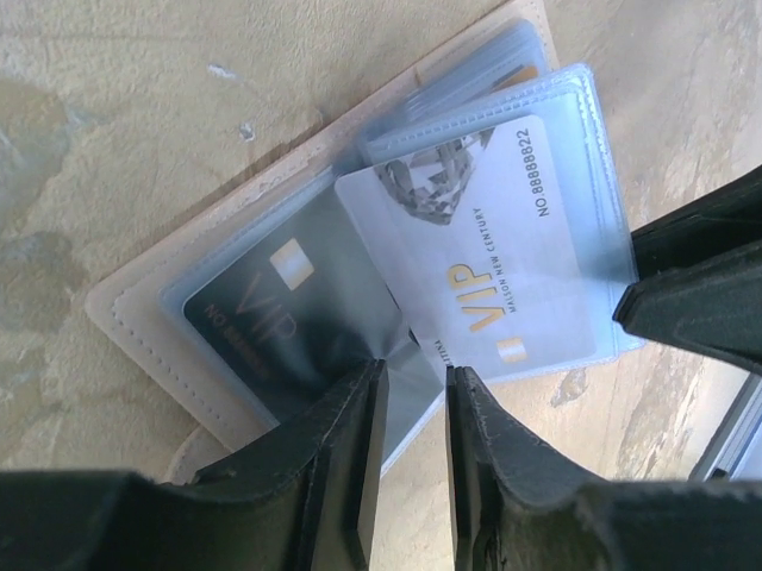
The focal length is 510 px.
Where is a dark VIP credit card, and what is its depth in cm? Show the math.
Location: (295, 315)
Opposite edges: (231, 369), (371, 261)
Apparent span = sqrt((371 - 231)^2 + (369 - 261)^2) = 177 px
Actual span ≈ 4.6 cm
Distance = focal length * actual span / apparent span = 510 * 4.6 / 177 = 13.3 cm
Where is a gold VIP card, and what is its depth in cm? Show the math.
Location: (454, 207)
Opposite edges: (390, 288), (569, 232)
Apparent span = sqrt((569 - 390)^2 + (288 - 232)^2) = 188 px
Actual span ≈ 5.3 cm
Distance = focal length * actual span / apparent span = 510 * 5.3 / 188 = 14.4 cm
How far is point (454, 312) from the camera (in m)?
0.151
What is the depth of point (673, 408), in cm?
38.6
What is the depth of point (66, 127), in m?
0.095
